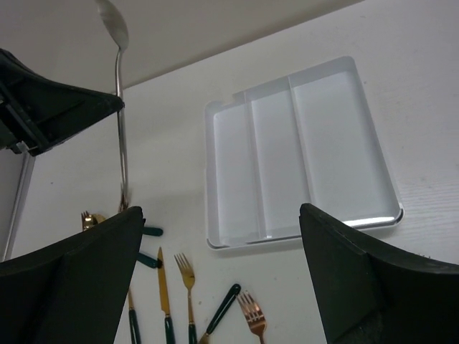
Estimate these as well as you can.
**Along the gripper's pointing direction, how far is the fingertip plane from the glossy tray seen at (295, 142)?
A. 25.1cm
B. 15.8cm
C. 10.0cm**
A.

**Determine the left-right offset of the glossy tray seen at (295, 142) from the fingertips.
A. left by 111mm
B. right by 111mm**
B.

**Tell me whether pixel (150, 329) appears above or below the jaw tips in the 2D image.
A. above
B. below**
B.

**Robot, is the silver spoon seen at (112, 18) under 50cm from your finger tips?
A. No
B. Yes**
B.

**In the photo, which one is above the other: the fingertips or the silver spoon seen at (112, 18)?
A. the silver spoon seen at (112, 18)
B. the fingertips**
A.

